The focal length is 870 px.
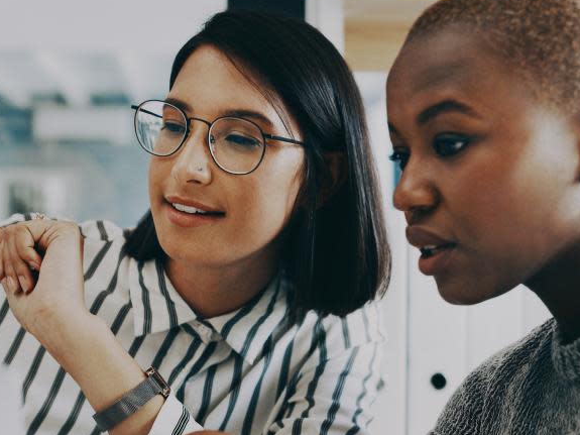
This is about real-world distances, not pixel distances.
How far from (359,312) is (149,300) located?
33 centimetres

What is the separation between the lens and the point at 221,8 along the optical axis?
2.22m

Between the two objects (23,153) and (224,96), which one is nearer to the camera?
(224,96)

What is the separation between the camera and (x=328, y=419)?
3.96 ft

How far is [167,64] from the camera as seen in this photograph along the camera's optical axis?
8.87 ft

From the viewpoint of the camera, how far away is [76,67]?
9.56 feet

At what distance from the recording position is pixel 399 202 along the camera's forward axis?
78 centimetres

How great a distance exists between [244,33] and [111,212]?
5.09 feet

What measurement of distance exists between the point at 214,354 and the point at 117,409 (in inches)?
10.5

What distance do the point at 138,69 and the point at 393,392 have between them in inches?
57.6

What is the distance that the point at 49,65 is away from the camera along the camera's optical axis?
292 centimetres

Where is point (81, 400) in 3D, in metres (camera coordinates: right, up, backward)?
(-0.30, -0.26, -1.28)

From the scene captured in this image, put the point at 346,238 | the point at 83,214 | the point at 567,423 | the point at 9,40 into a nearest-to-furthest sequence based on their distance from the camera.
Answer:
1. the point at 567,423
2. the point at 346,238
3. the point at 9,40
4. the point at 83,214

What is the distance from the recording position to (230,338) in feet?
4.15

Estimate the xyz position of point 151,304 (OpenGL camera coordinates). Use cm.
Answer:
(-20, -13, -131)

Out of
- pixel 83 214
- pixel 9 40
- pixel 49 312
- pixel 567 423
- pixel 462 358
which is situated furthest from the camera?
pixel 83 214

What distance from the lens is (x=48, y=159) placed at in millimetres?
2968

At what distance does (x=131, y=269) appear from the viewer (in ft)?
4.58

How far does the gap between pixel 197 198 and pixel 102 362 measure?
259 millimetres

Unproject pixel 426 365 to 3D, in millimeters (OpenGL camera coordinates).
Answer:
(285, -311, -1810)

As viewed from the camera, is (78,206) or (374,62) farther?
(78,206)

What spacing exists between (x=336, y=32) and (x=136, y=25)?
0.56 metres

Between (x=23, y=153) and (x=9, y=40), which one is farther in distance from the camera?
(x=23, y=153)
